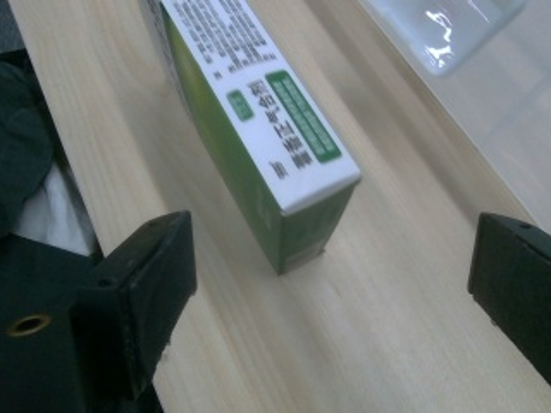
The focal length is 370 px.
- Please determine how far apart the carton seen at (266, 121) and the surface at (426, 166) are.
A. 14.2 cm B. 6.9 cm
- A
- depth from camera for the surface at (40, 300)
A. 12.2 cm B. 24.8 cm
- B
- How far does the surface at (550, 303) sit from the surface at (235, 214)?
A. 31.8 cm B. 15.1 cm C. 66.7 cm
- B
